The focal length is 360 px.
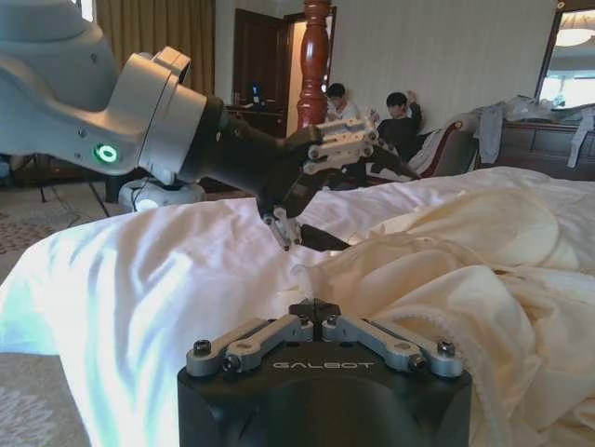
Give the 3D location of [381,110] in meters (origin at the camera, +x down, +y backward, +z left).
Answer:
(-1.324, -4.162, -1.017)

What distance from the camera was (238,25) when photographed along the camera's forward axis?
4.771 meters

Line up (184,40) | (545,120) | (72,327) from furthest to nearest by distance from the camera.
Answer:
(184,40)
(545,120)
(72,327)

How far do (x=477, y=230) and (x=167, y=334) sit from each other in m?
0.354

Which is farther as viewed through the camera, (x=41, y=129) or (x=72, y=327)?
(x=72, y=327)

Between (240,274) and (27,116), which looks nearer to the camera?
(27,116)

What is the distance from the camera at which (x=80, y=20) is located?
0.233 m

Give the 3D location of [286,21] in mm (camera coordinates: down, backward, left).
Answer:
(-2842, -5039, 85)

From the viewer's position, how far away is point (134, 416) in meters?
0.300

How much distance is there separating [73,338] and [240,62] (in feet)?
16.894

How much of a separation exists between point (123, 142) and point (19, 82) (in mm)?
59

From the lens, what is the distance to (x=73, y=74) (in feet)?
0.738

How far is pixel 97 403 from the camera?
0.325m

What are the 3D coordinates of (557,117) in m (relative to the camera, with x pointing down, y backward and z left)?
(-0.811, -2.704, -1.987)

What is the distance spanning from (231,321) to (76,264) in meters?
0.209

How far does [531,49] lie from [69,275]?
3.873 m

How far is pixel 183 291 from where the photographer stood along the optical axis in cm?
38.3

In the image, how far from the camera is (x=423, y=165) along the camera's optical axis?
319.4 cm

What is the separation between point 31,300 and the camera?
0.431 m

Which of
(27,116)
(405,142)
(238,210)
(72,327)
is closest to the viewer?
(27,116)

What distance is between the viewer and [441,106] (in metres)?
3.712

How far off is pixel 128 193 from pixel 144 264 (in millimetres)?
2374
